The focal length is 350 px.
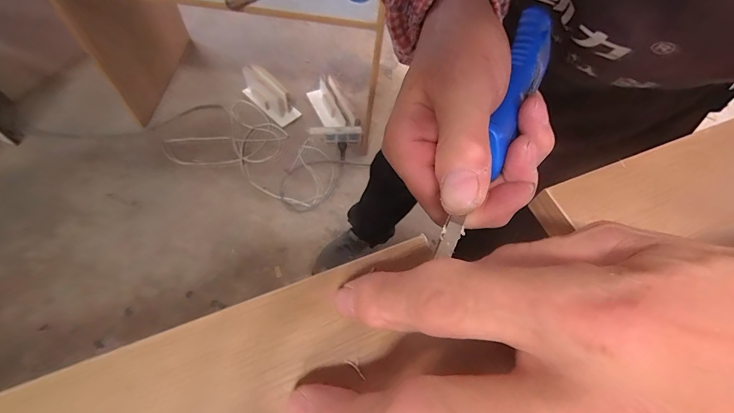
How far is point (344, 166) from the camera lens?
1.209 meters

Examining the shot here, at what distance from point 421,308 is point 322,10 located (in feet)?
3.003

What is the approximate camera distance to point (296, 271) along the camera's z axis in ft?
3.335

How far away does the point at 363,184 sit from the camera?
115.7 centimetres

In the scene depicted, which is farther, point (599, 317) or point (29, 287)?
point (29, 287)

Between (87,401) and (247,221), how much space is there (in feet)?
1.937

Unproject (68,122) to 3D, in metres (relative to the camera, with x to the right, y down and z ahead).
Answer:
(-1.155, -0.322, 1.367)

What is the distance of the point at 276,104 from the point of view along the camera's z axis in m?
1.279

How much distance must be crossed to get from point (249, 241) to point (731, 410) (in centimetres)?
112.0

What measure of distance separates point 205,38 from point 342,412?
158.4 cm

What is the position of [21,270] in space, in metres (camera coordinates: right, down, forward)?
(-1.025, 0.190, 1.042)

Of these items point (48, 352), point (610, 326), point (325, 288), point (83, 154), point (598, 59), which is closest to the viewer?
point (610, 326)

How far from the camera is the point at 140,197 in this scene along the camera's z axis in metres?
1.194

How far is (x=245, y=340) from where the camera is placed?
0.130 metres

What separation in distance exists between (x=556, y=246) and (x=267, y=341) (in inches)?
4.33

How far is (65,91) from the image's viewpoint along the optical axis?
134.7cm

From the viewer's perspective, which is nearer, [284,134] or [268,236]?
[268,236]

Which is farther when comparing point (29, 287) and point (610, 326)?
point (29, 287)

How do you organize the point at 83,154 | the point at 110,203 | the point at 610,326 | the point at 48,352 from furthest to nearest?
the point at 83,154, the point at 110,203, the point at 48,352, the point at 610,326

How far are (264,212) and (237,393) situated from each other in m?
1.090

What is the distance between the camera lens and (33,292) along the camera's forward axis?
1001 millimetres

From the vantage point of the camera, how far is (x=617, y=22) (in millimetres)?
211

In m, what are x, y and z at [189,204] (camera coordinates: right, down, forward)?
(-0.588, -0.004, 1.170)
